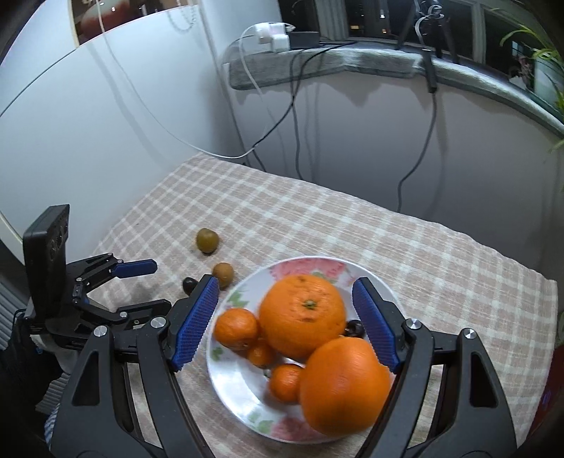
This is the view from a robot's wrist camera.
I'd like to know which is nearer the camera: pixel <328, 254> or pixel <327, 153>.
Pixel <328, 254>

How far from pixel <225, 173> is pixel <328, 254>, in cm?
Roughly 26.2cm

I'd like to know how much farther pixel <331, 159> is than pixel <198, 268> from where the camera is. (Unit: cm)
Roughly 20.2cm

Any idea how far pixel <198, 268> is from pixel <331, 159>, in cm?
Roughly 36.2cm

